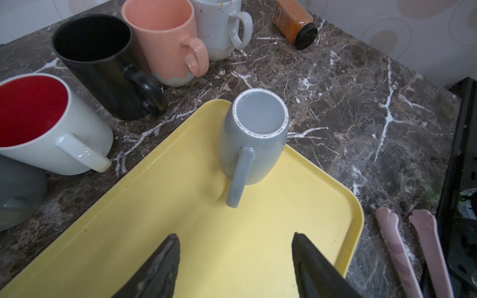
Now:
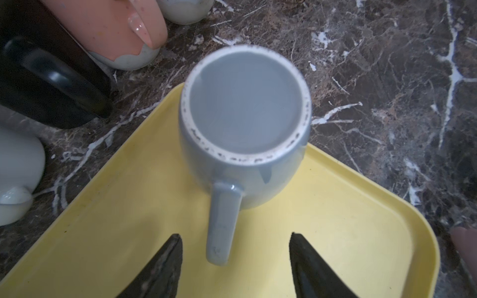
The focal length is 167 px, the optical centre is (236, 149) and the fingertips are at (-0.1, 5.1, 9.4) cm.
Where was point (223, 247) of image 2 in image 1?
[239, 190]
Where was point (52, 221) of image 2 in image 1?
[115, 180]
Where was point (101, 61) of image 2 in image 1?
[157, 78]
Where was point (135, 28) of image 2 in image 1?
[188, 63]
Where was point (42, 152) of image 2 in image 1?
[111, 133]
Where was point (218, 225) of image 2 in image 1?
[239, 172]
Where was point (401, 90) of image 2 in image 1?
[354, 122]
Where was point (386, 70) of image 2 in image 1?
[345, 108]
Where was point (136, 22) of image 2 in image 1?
[189, 60]
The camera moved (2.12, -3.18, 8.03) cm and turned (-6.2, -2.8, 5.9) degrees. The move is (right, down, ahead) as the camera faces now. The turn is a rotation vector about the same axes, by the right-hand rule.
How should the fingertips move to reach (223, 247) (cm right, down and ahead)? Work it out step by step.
In image 1: (239, 190)
Lens distortion: small
With the camera's turn undone = (239, 190) rotated by (6.2, 2.8, -5.9) degrees = (250, 170)
Parallax in y = 170 − 247 = -77 px
Pixels from centre = 170 − 149 = 21 px
Depth = (focal length × move down − pixels from centre × move ahead) ÷ parallax = (167 × (-3.18) − 21 × 8.03) ÷ (-77) = (-531.06 − 168.63) ÷ (-77) = -699.69 ÷ (-77) = 9.1 cm
Right of the camera ≈ -0.7 cm
Down from the camera ≈ 5.0 cm
Offset = (right, down, depth) − fingertips = (-0.7, 5.0, 9.1) − (-0.1, 5.1, 9.4) = (-0.6, -0.1, -0.3) cm
Is that point where the fingertips would close? yes
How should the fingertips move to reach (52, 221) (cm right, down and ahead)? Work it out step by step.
In image 1: (115, 180)
Lens distortion: small
With the camera's turn undone = (115, 180) rotated by (6.2, 2.8, -5.9) degrees = (132, 172)
Parallax in x = 132 − 52 = 80 px
Pixels from centre = 132 − 236 = -104 px
Depth = (focal length × move right − pixels from centre × move ahead) ÷ parallax = (167 × 2.12 − (-104) × 8.03) ÷ 80 = (354.04 − (-835.12)) ÷ 80 = 1189.16 ÷ 80 = 14.9 cm
Right of the camera ≈ -16.6 cm
Down from the camera ≈ 6.0 cm
Offset = (right, down, depth) − fingertips = (-16.6, 6.0, 14.9) − (-0.1, 5.1, 9.4) = (-16.5, 0.9, 5.5) cm
Is that point where the fingertips would close? no
